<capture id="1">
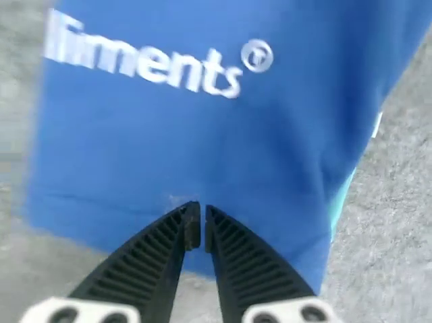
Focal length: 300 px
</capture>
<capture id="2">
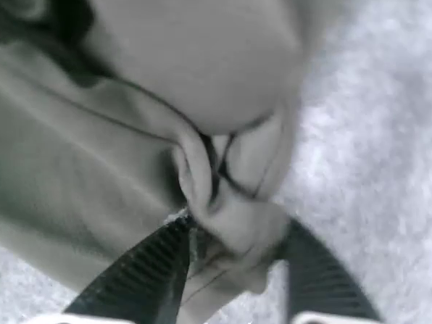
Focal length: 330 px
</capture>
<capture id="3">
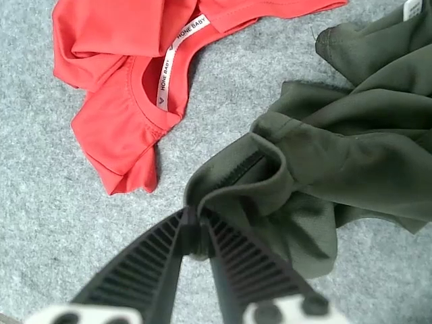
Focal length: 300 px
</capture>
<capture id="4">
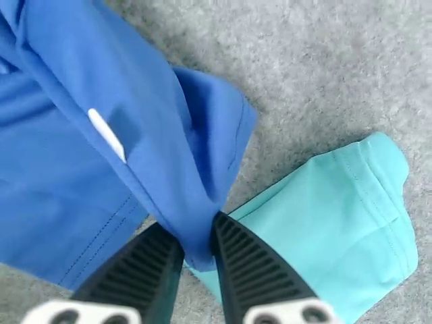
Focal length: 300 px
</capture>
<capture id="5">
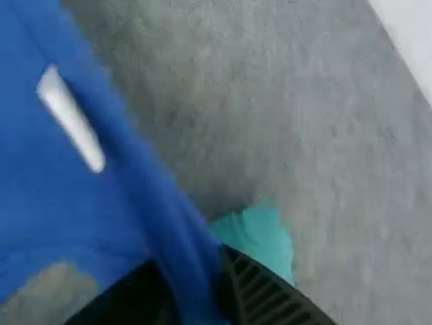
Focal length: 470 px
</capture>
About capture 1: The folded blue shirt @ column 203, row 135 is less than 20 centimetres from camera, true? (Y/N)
Y.

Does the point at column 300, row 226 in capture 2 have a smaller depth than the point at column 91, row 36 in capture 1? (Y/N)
Y.

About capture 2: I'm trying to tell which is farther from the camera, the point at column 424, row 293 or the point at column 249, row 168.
The point at column 424, row 293.

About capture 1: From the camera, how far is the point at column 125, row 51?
15.7 centimetres.

